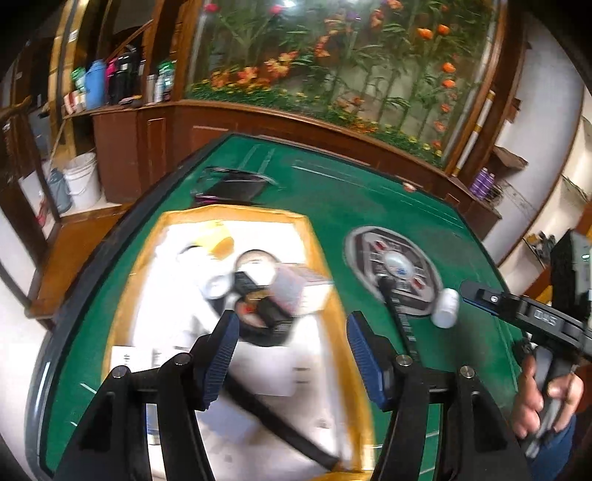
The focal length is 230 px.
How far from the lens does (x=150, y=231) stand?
25.8 centimetres

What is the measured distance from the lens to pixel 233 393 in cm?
14.0

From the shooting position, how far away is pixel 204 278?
0.606 feet

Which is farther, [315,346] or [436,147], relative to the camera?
[436,147]

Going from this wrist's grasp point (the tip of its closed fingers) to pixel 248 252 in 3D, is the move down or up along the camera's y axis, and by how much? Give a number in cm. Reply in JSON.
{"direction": "up", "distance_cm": 3.7}

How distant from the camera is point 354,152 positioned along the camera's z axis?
1.172m

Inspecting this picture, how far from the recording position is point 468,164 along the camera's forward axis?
118.0cm

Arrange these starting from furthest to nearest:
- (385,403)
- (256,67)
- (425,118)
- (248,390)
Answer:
(425,118)
(256,67)
(248,390)
(385,403)

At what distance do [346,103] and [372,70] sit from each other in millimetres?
271

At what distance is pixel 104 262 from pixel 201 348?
0.708 ft

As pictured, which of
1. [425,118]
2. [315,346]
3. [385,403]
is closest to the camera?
[385,403]

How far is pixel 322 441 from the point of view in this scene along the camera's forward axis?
0.464ft

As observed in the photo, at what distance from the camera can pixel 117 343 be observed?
0.418 ft

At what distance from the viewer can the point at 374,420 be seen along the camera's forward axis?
0.537 feet

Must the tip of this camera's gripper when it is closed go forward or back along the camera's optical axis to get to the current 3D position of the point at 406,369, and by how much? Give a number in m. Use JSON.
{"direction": "back", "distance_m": 0.064}

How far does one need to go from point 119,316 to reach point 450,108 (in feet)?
5.612

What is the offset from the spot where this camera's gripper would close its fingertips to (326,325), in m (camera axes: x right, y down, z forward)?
(0.032, 0.032, 0.077)

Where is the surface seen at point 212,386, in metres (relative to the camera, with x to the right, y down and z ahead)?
(-0.029, 0.048, 0.069)

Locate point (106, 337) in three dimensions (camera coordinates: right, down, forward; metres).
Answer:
(-0.177, 0.079, 0.151)

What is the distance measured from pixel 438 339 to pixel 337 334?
18.1 centimetres

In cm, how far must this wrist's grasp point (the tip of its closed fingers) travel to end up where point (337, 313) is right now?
7.3

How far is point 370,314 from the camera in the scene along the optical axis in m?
0.257

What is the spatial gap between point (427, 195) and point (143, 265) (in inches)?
30.83

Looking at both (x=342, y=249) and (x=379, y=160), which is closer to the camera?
(x=342, y=249)

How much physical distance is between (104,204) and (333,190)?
5.592ft

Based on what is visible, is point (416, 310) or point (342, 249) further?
point (342, 249)

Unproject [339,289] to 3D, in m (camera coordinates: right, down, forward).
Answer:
(0.058, 0.043, 0.274)
